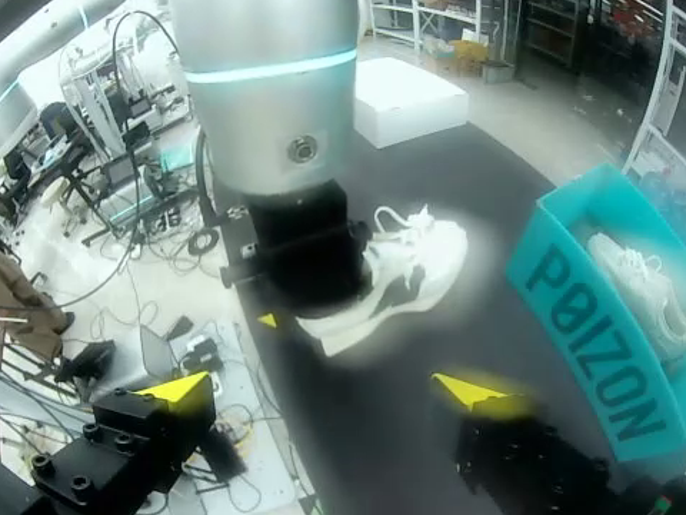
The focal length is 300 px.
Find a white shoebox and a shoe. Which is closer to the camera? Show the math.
White shoebox: at (402, 102), depth ~ 59.8 cm
Shoe: at (415, 262), depth ~ 38.7 cm
Compare the depths: 38.7 < 59.8
Closer to the camera: shoe
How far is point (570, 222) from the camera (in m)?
0.44
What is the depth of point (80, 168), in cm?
271.6
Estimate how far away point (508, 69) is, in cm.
241.1
